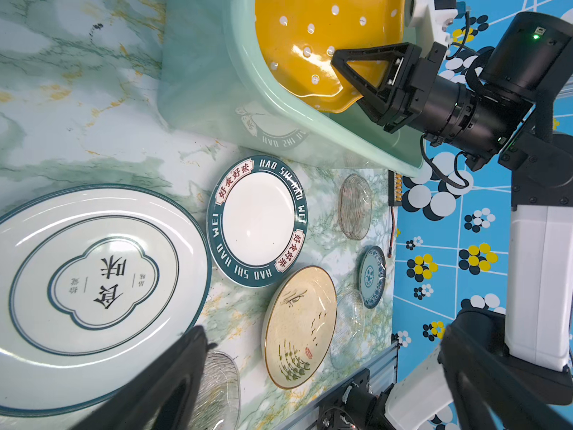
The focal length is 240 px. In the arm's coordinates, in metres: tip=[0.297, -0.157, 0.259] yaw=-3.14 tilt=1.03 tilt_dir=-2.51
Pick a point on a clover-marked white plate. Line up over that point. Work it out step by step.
Clover-marked white plate: pixel (87, 271)
Spot straight below the gripper: (124, 265)
Error right in the picture ≈ -0.026 m
Error up in the picture ≈ -0.001 m
Picture right, in the arm's axes = (cos(yaw), sin(yaw)) = (cos(-3.14), sin(-3.14)) = (-1.000, -0.002)
Picture up, in the arm's axes = (-sin(yaw), cos(yaw)) = (0.002, -1.000)
Move = error right × picture right + error up × picture up = -0.026 × (-1.000, -0.002) + (-0.001) × (0.002, -1.000) = (0.026, 0.001) m
New position = tip + move = (0.297, -0.157) + (0.026, 0.001) = (0.323, -0.156) m
Distance to move = √(0.026² + 0.001²) = 0.026 m
Lined up before the move (within 0.02 m)? 0.026 ≥ 0.02, so no
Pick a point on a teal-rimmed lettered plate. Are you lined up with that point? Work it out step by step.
Teal-rimmed lettered plate: pixel (259, 206)
Spot straight below the gripper: (124, 265)
Error right in the picture ≈ 0.159 m
Error up in the picture ≈ 0.059 m
Picture right, in the arm's axes = (cos(yaw), sin(yaw)) = (cos(-3.14), sin(-3.14)) = (-1.000, -0.002)
Picture up, in the arm's axes = (-sin(yaw), cos(yaw)) = (0.002, -1.000)
Move = error right × picture right + error up × picture up = 0.159 × (-1.000, -0.002) + 0.059 × (0.002, -1.000) = (-0.159, -0.059) m
New position = tip + move = (0.297, -0.157) + (-0.159, -0.059) = (0.138, -0.216) m
Distance to move = √((-0.159)² + (-0.059)²) = 0.170 m
Lined up (within 0.02 m)? 0.170 ≥ 0.02, so no
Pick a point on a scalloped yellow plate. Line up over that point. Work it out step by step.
Scalloped yellow plate: pixel (302, 30)
Spot straight below the gripper: (124, 265)
Error right in the picture ≈ 0.106 m
Error up in the picture ≈ 0.229 m
Picture right, in the arm's axes = (cos(yaw), sin(yaw)) = (cos(-3.14), sin(-3.14)) = (-1.000, -0.002)
Picture up, in the arm's axes = (-sin(yaw), cos(yaw)) = (0.002, -1.000)
Move = error right × picture right + error up × picture up = 0.106 × (-1.000, -0.002) + 0.229 × (0.002, -1.000) = (-0.106, -0.229) m
New position = tip + move = (0.297, -0.157) + (-0.106, -0.229) = (0.191, -0.386) m
Distance to move = √((-0.106)² + (-0.229)²) = 0.252 m
Lined up before the move (within 0.02 m)? 0.252 ≥ 0.02, so no
